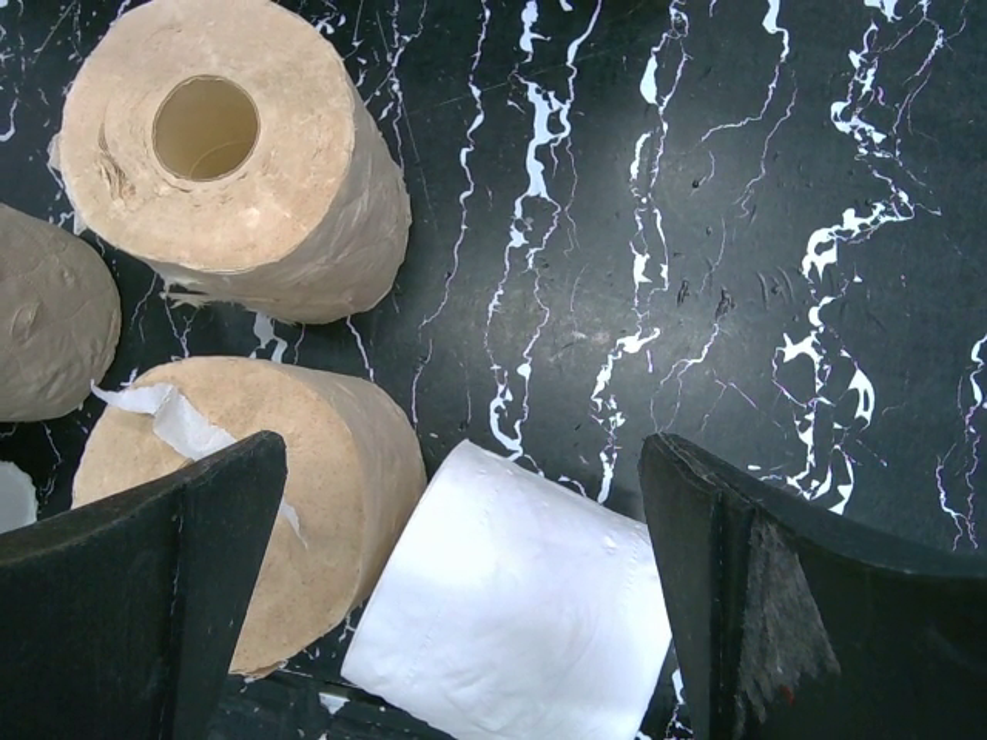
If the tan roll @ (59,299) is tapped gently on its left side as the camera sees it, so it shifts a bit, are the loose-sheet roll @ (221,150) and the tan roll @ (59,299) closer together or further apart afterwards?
closer together
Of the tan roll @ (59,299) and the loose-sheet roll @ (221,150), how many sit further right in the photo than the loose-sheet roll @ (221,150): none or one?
none
